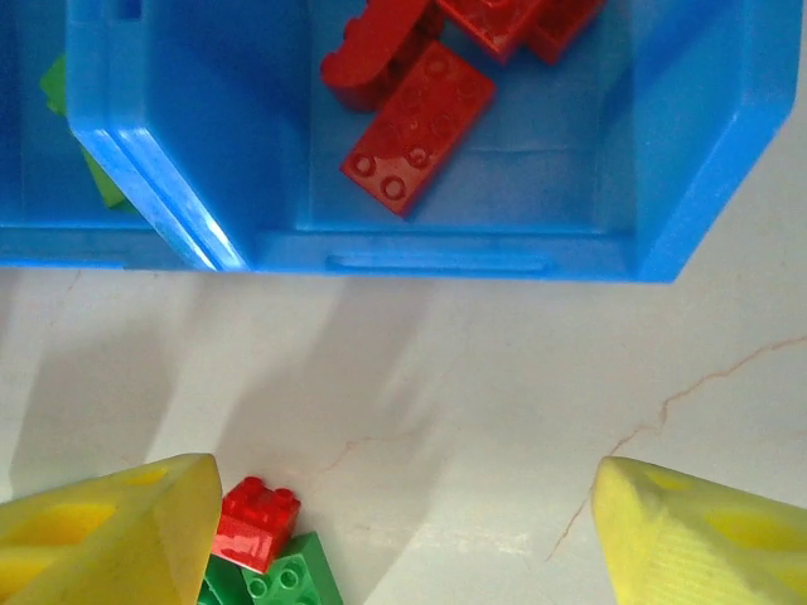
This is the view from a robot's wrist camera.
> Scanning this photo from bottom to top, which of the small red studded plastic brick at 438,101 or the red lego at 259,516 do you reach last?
the small red studded plastic brick
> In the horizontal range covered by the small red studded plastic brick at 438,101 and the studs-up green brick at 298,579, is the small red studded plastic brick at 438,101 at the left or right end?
right
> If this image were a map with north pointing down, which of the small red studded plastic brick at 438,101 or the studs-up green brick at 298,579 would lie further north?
the studs-up green brick
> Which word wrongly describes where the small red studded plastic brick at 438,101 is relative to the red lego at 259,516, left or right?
left
